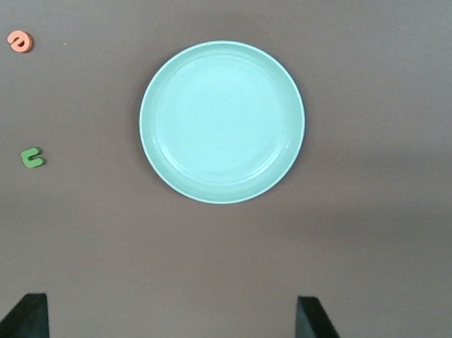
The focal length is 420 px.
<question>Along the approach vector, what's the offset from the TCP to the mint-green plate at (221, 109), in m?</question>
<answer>0.369 m</answer>
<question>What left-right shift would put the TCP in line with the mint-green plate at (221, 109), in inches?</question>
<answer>right: 1.4 in</answer>
